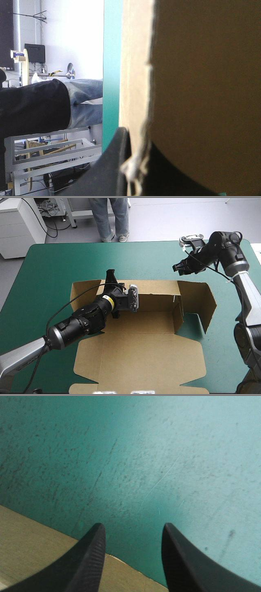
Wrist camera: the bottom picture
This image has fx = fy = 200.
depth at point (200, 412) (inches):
11
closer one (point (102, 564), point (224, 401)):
point (102, 564)
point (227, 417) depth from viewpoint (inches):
11
